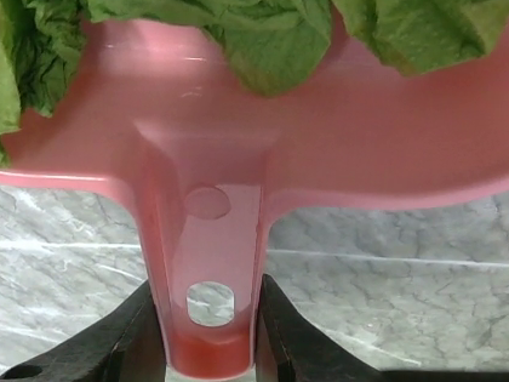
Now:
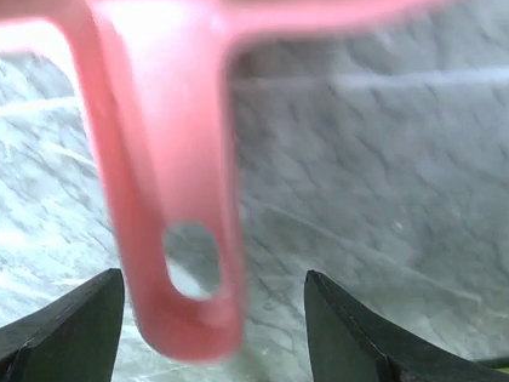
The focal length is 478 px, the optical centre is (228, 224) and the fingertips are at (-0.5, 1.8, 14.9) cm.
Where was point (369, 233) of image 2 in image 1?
[347, 327]
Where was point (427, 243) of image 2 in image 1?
[388, 334]
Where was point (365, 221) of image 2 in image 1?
[345, 321]
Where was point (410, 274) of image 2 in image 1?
[373, 349]
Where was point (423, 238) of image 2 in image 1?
[386, 332]
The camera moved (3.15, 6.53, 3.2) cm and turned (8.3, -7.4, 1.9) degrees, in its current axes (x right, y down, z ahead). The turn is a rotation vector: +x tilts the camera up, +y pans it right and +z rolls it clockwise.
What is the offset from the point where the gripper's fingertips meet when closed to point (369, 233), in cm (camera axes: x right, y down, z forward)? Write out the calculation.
Match in image 1: (347, 327)
Lens distortion: small
Without the rotation = (347, 327) rotated by (-8.3, 7.4, -1.9) degrees = (427, 403)
Parallax in y = 403 − 233 = 170 px
Pixels from centre = 403 − 224 = 179 px
Depth = (focal length × move down − pixels from centre × move ahead) ÷ parallax = (478 × 6.53 − 179 × 3.2) ÷ 170 = (3121.34 − 572.8) ÷ 170 = 2548.54 ÷ 170 = 15.0 cm
Right of the camera = (x − centre x) × depth ÷ focal length = (369 − 228) × 15.0 ÷ 478 = 4.4 cm
Down from the camera = (y − centre y) × depth ÷ focal length = (233 − 224) × 15.0 ÷ 478 = 0.3 cm
From the fingertips = (right, down, depth) − fingertips = (4.4, 0.3, 15.0) − (-0.5, 1.8, 14.9) = (4.9, -1.5, 0.1) cm
If I closed now, would that point be between the fingertips? maybe
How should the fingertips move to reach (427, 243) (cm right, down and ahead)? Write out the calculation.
Match in image 1: (388, 334)
Lens distortion: small
Without the rotation = (388, 334) rotated by (-8.3, 7.4, -1.9) degrees = (475, 412)
Parallax in y = 412 − 243 = 169 px
Pixels from centre = 412 − 224 = 188 px
Depth = (focal length × move down − pixels from centre × move ahead) ÷ parallax = (478 × 6.53 − 188 × 3.2) ÷ 169 = (3121.34 − 601.6) ÷ 169 = 2519.74 ÷ 169 = 14.9 cm
Right of the camera = (x − centre x) × depth ÷ focal length = (427 − 228) × 14.9 ÷ 478 = 6.2 cm
Down from the camera = (y − centre y) × depth ÷ focal length = (243 − 224) × 14.9 ÷ 478 = 0.6 cm
From the fingertips = (right, down, depth) − fingertips = (6.2, 0.6, 14.9) − (-0.5, 1.8, 14.9) = (6.7, -1.2, 0.0) cm
If I closed now, would that point be between the fingertips? no
